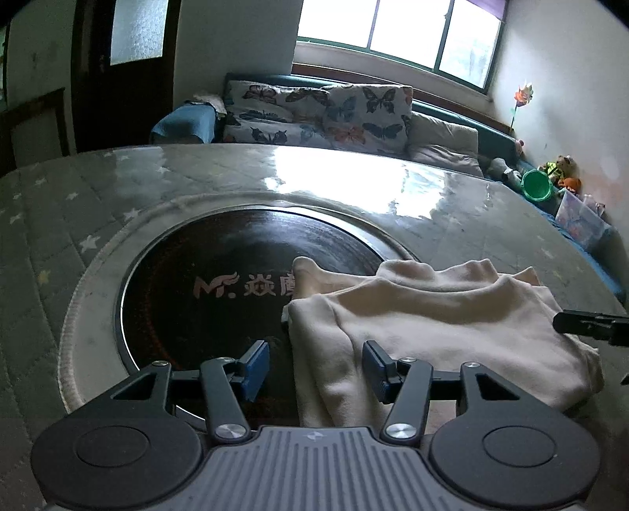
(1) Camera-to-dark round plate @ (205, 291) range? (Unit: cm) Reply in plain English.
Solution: Around 21.2 centimeters.
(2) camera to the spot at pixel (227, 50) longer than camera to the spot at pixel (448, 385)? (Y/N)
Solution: Y
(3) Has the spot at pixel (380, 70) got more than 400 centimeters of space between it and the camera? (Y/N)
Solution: N
